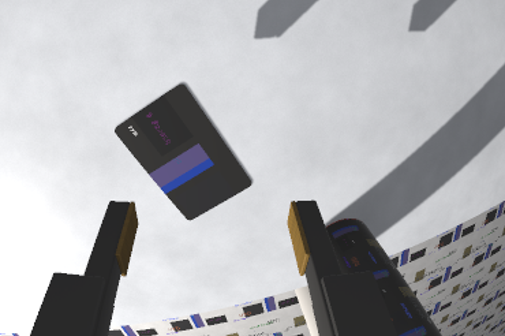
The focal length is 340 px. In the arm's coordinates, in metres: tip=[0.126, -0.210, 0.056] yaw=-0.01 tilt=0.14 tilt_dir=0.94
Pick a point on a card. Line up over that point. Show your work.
Card: at (183, 153)
Where the gripper would land: (204, 158)
Gap right in the picture ≈ -0.014 m
Gap up in the picture ≈ 0.005 m
Picture right, in the arm's axes = (cos(yaw), sin(yaw)) = (cos(-0.01), sin(-0.01)) = (1.000, -0.010)
Picture up, in the arm's axes = (-sin(yaw), cos(yaw)) = (0.010, 1.000)
Move = gap right × picture right + gap up × picture up = -0.014 × (1.000, -0.010) + 0.005 × (0.010, 1.000) = (-0.014, 0.005) m
Goal = tip + move = (0.126, -0.210) + (-0.014, 0.005) = (0.112, -0.205) m
Distance to move = √((-0.014)² + 0.005²) = 0.015 m
Already lined up (within 0.02 m)? 0.015 < 0.02, so yes
